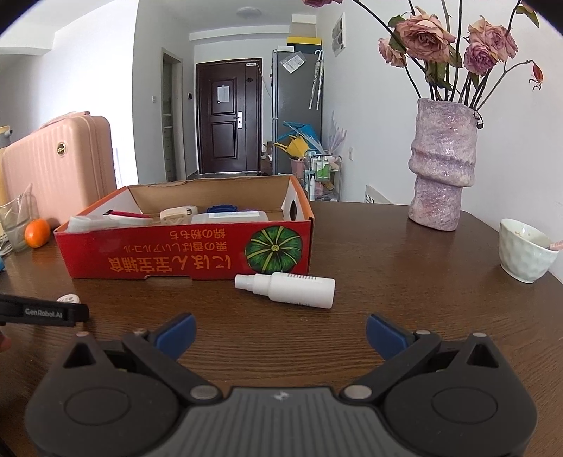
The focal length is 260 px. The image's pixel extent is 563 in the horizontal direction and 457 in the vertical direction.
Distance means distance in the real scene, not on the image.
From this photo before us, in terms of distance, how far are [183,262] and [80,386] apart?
235 millimetres

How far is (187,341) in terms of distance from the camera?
0.111 metres

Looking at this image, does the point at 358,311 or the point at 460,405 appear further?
the point at 358,311

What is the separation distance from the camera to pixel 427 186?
42.3 cm

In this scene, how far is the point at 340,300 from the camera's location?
261 millimetres

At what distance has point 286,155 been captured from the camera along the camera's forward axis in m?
2.770

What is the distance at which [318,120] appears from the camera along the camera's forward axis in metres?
2.656

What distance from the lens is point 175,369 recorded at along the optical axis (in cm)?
6.4

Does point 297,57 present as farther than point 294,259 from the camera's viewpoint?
Yes

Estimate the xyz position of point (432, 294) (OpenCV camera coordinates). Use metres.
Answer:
(0.173, 0.047, 0.264)

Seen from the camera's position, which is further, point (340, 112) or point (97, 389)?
point (340, 112)

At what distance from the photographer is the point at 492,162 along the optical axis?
0.456m

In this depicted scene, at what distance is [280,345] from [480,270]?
1.035 ft

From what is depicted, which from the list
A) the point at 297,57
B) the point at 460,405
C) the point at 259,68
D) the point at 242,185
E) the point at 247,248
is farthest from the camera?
the point at 259,68

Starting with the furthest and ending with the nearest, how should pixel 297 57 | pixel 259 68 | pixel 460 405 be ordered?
pixel 259 68, pixel 297 57, pixel 460 405

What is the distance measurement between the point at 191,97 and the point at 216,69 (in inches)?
26.84

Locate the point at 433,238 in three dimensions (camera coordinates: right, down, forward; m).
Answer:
(0.264, -0.028, 0.404)

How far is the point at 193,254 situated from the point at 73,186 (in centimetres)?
36.3

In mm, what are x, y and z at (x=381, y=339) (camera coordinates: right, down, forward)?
(46, 39, 110)

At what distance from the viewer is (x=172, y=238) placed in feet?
0.839

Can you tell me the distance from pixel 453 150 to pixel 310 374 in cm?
41.6

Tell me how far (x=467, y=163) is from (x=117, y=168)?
9.861 feet

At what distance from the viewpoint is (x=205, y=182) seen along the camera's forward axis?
1.483ft
